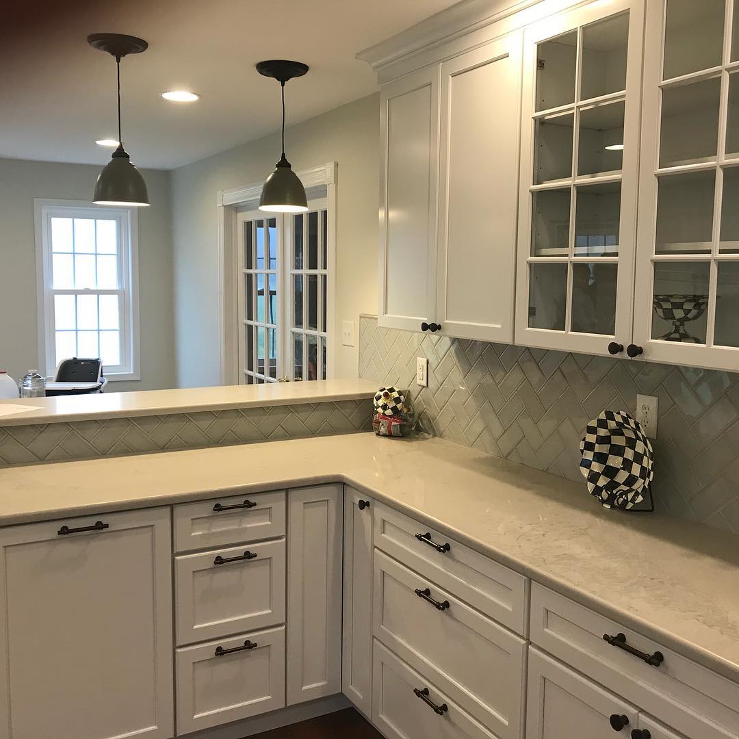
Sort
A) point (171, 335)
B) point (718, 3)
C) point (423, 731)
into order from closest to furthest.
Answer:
point (718, 3), point (423, 731), point (171, 335)

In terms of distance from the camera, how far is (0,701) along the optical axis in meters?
2.07

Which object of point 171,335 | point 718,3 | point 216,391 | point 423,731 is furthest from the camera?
point 171,335

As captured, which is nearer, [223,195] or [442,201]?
[442,201]

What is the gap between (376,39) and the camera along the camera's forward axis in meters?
2.72

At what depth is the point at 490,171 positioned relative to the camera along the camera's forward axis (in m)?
2.26

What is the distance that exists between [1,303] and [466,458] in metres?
4.62

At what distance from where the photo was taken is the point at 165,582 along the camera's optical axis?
226 cm

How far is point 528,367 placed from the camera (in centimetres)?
256

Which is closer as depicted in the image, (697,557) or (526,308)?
(697,557)

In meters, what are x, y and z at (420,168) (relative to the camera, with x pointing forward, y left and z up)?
(2.60, -0.17, 0.68)

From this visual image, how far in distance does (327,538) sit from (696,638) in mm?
1343

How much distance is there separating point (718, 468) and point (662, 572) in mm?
413

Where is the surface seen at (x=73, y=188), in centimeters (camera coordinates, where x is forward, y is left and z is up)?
(610, 236, 144)

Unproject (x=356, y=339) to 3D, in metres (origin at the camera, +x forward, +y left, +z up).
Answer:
(3.70, 0.06, 0.14)

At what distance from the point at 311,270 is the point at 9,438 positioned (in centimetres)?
207

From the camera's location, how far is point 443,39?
2.43 meters

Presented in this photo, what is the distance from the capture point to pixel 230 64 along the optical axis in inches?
119

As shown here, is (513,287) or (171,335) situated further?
(171,335)

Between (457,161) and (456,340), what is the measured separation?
2.45 feet

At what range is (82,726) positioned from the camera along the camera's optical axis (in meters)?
2.20

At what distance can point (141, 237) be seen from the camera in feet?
20.9

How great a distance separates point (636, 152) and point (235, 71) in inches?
75.9
